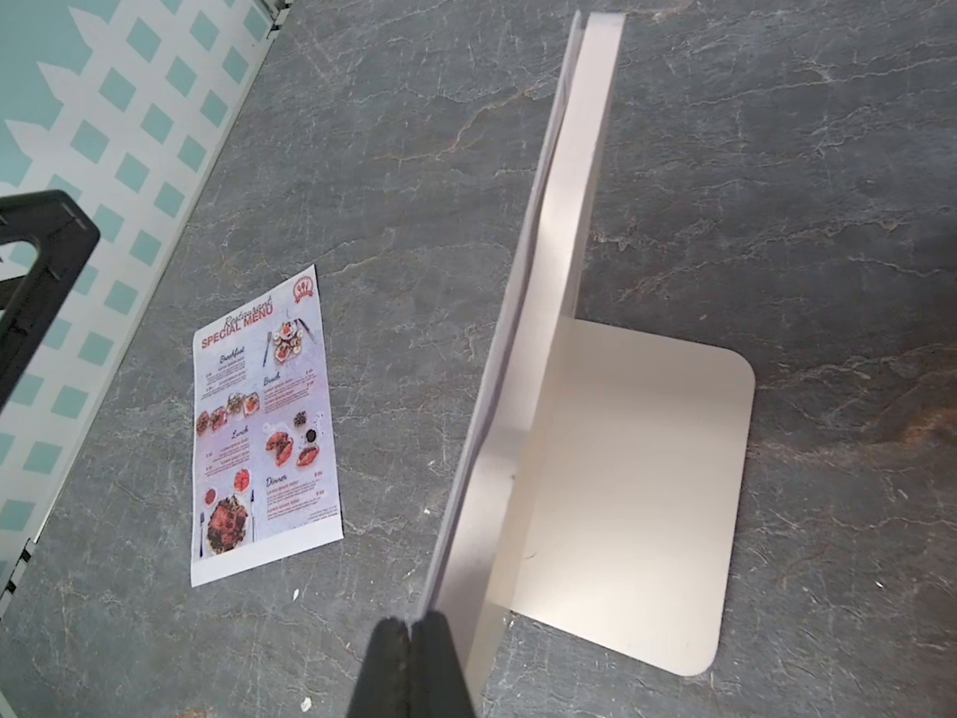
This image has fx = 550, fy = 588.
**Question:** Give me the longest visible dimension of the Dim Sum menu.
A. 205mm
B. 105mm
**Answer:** A

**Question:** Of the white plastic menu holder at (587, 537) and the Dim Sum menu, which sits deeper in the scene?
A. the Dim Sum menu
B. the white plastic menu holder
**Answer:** A

